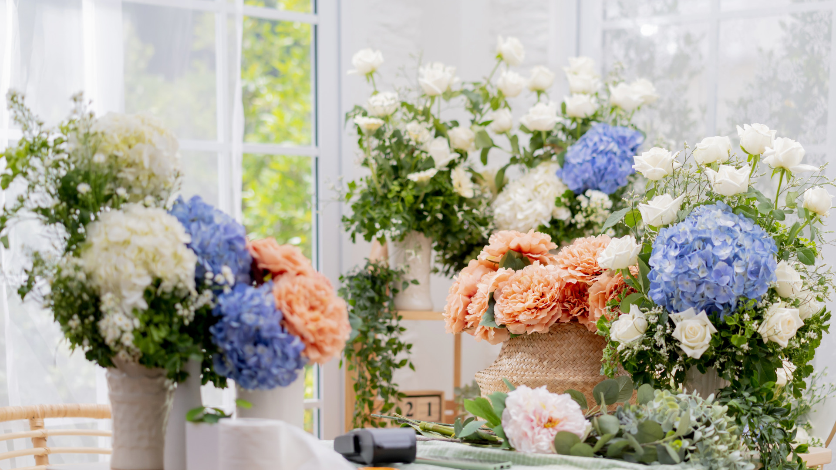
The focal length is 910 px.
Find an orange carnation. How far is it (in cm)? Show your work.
Position in the image: (313, 314)
Edges: (290, 276), (337, 355)
Span in pixels = sqrt((337 - 290)^2 + (355 - 276)^2) = 92 px
Physical span ≈ 11.4 cm
Depth = focal length * physical span / span in pixels = 910 * 11.4 / 92 = 112.8 cm
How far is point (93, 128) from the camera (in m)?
1.122
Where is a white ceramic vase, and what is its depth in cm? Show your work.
Position in the image: (414, 269)
Edges: (410, 232), (416, 309)
Span in pixels = sqrt((416 - 410)^2 + (309 - 232)^2) = 77 px
Physical span ≈ 18.9 cm
Depth = focal length * physical span / span in pixels = 910 * 18.9 / 77 = 223.4 cm
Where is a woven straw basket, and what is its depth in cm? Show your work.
Position in the image: (547, 361)
Edges: (476, 373), (601, 353)
Span in pixels = sqrt((601 - 476)^2 + (373 - 353)^2) = 127 px
Physical span ≈ 20.6 cm
Depth = focal length * physical span / span in pixels = 910 * 20.6 / 127 = 147.6 cm
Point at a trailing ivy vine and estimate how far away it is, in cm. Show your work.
Position in the image: (375, 340)
Edges: (371, 261), (376, 427)
Span in pixels = sqrt((376 - 371)^2 + (427 - 261)^2) = 166 px
Physical span ≈ 39.5 cm
Depth = focal length * physical span / span in pixels = 910 * 39.5 / 166 = 216.5 cm
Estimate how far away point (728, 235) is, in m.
1.267
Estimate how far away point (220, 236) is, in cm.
111.9
